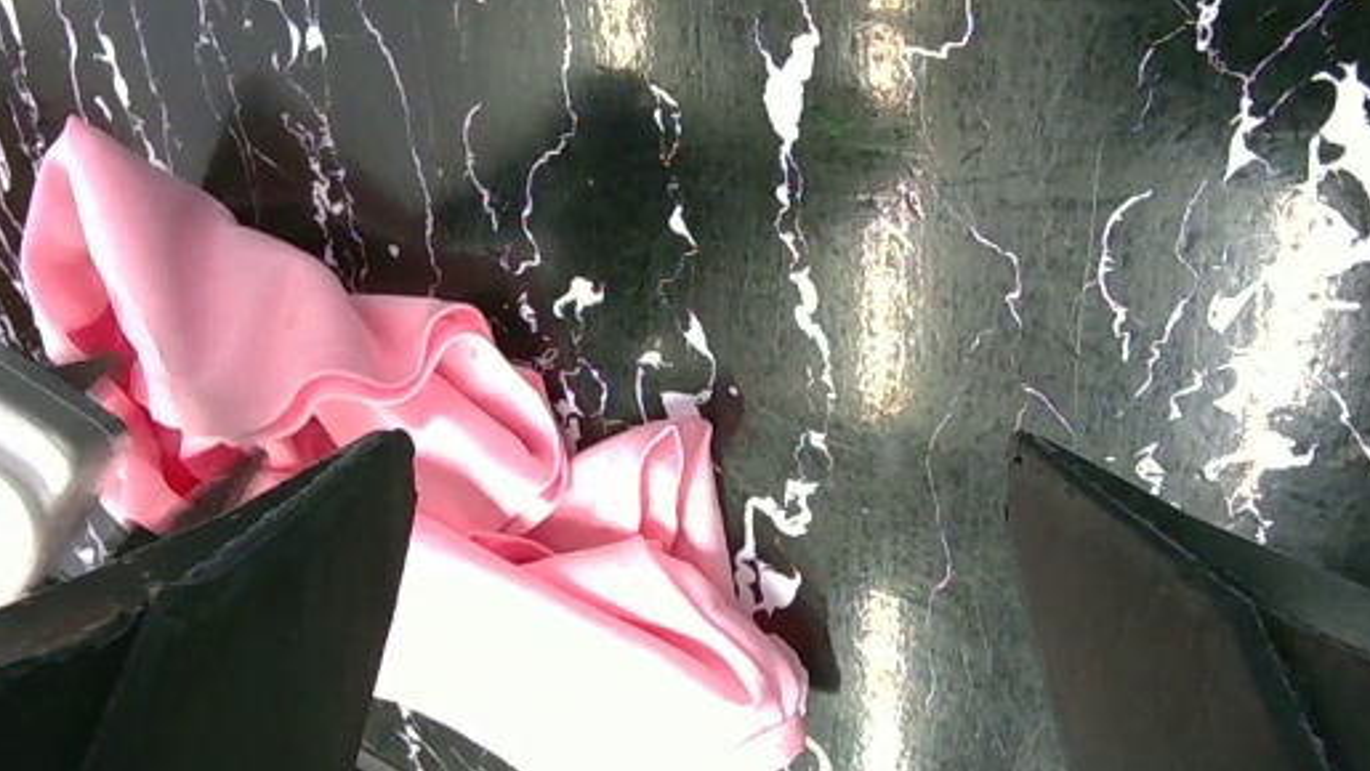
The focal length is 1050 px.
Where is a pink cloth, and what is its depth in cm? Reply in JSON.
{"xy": [570, 628], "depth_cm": 33.7}
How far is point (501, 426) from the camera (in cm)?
34.6
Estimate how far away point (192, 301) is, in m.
0.356
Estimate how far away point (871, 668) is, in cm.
31.8
